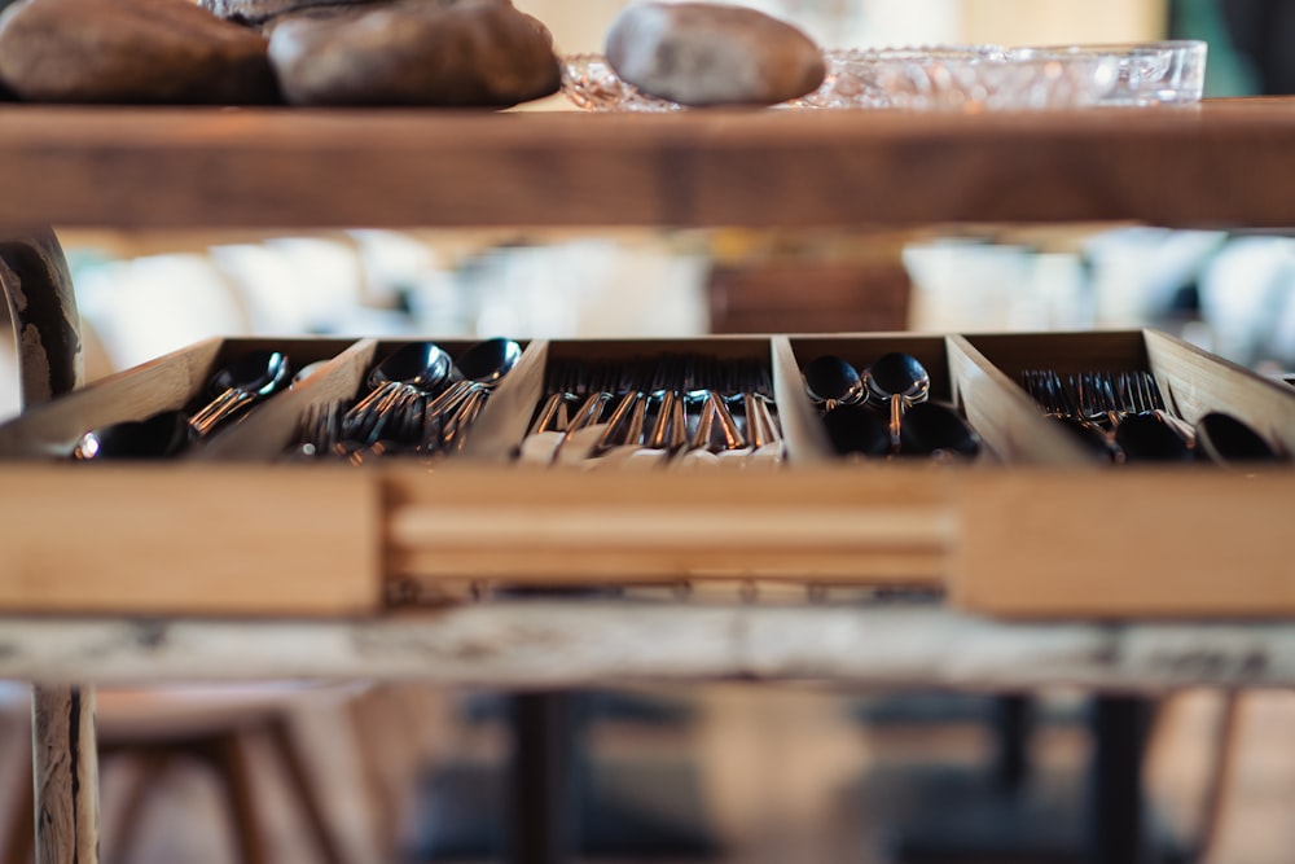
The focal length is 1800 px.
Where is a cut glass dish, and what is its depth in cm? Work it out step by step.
Location: (956, 78)
Edge pixels: (567, 88), (1204, 68)
Span in pixels = √((1204 - 567)² + (88 - 68)²) = 637 px
Actual span ≈ 30.6 cm
Depth = focal length · actual span / span in pixels = 1800 · 30.6 / 637 = 86.5 cm
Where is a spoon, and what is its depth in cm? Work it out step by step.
Location: (135, 438)
Edge pixels: (73, 450), (187, 429)
Span in pixels = √((187 - 73)² + (450 - 429)²) = 116 px
Actual span ≈ 5.3 cm
Depth = focal length · actual span / span in pixels = 1800 · 5.3 / 116 = 82.2 cm
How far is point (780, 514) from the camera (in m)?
0.69
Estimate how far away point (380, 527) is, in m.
0.69
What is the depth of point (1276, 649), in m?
0.69
